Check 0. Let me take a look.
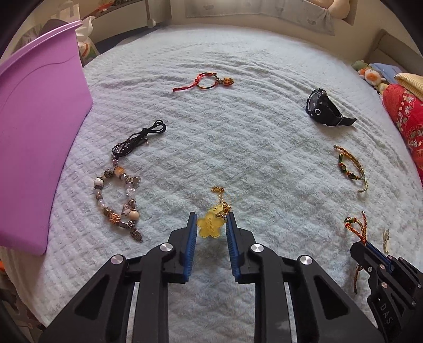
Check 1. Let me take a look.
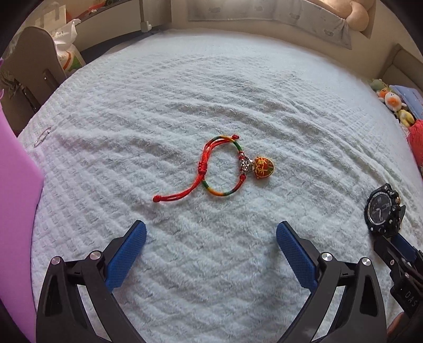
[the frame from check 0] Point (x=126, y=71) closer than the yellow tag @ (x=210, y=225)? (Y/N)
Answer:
N
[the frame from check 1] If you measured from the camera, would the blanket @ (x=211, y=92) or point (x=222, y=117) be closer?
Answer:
point (x=222, y=117)
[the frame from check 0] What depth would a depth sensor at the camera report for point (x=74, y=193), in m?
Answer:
approximately 0.145 metres
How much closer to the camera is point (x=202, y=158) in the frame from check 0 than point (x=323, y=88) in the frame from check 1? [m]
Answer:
0.116 metres
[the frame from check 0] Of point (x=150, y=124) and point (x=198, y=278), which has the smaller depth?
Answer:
point (x=198, y=278)
